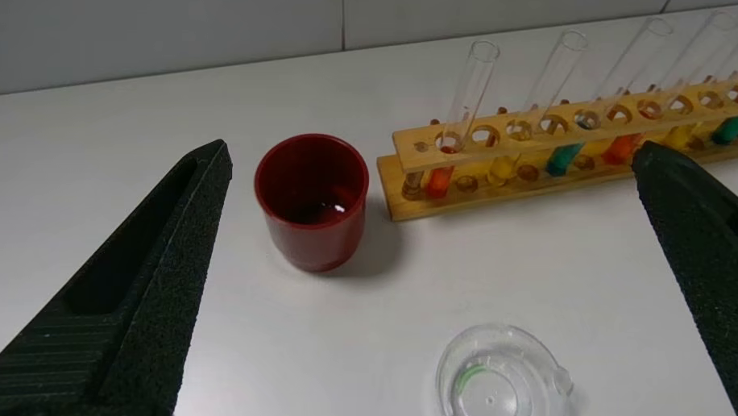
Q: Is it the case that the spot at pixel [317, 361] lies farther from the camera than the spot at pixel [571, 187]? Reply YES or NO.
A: NO.
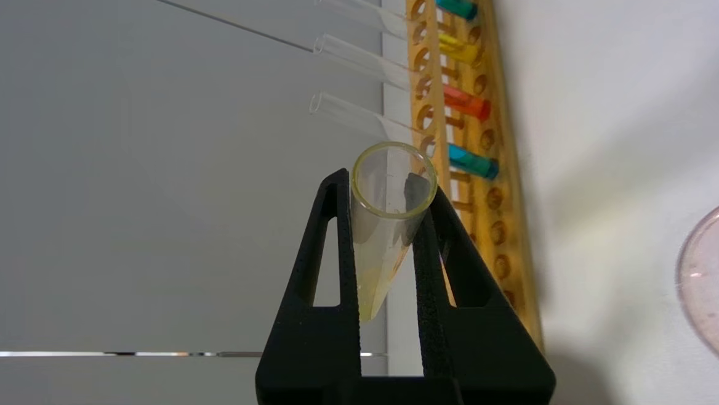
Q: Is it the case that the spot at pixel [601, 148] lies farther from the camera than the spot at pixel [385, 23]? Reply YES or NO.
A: NO.
